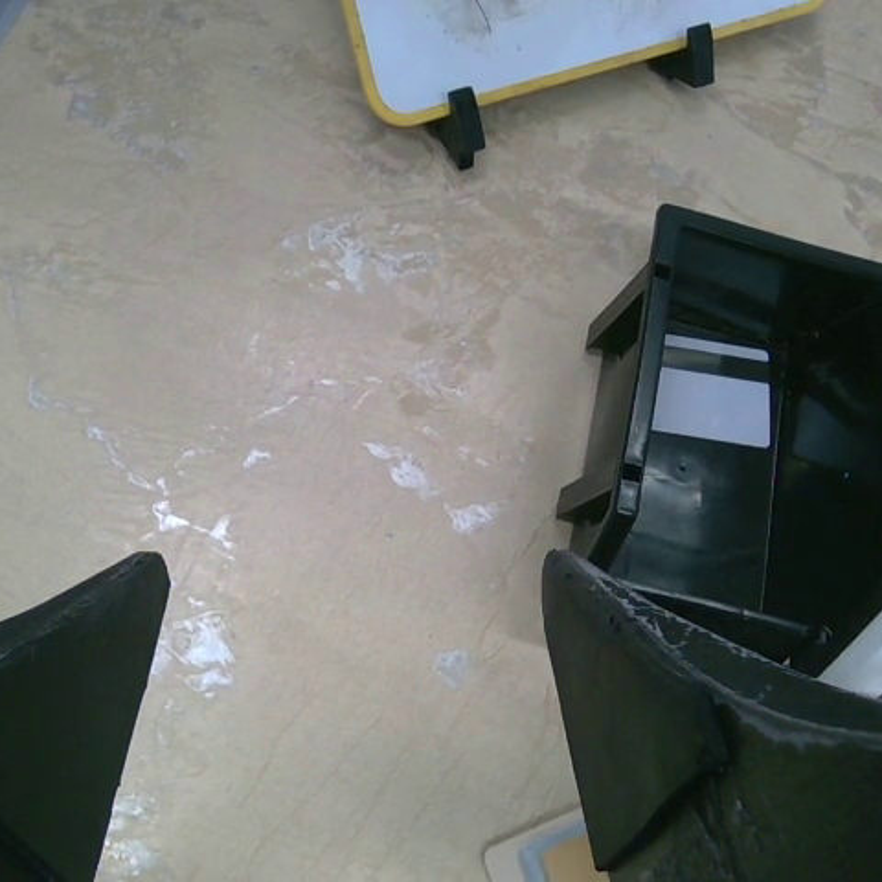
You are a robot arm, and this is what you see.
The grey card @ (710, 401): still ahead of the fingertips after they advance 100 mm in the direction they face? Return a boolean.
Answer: True
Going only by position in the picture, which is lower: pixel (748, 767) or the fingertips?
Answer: Pixel (748, 767).
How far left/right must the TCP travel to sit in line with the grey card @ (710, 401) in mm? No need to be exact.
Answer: Right by 174 mm.
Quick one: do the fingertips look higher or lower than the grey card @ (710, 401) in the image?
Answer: Lower.
